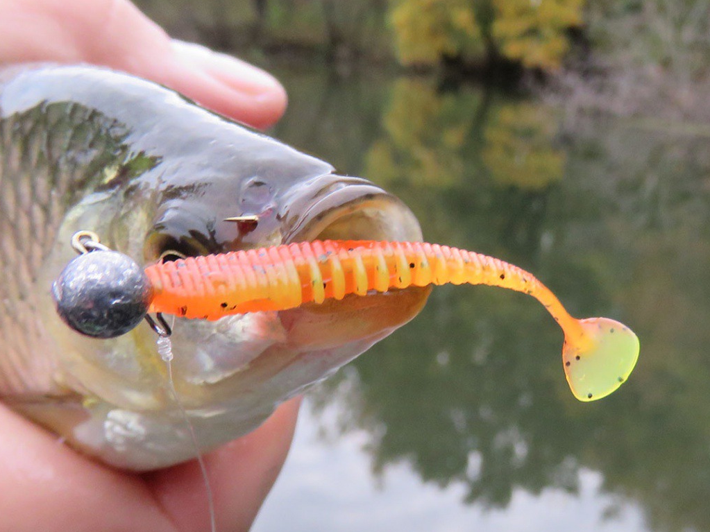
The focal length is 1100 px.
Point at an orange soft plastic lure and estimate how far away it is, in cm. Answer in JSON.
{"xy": [375, 275], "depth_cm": 11.7}
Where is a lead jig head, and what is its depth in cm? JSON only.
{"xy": [101, 293], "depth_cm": 11.4}
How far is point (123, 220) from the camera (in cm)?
14.4
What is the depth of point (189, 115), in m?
0.152
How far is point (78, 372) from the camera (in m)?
0.154
